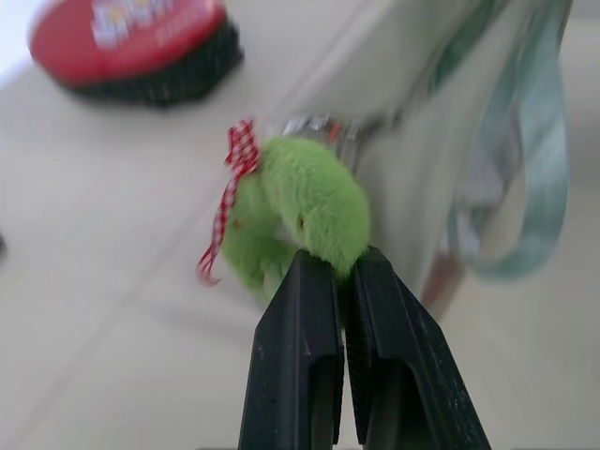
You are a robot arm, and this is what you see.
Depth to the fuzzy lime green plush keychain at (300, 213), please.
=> Maybe 3.3 in.
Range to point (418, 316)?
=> Depth: 2.7 in.
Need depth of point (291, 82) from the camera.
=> Depth: 16.4 in.
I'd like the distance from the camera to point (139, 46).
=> It's about 15.1 in away.
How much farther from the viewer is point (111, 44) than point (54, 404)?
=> Roughly 5.3 in farther from the camera.
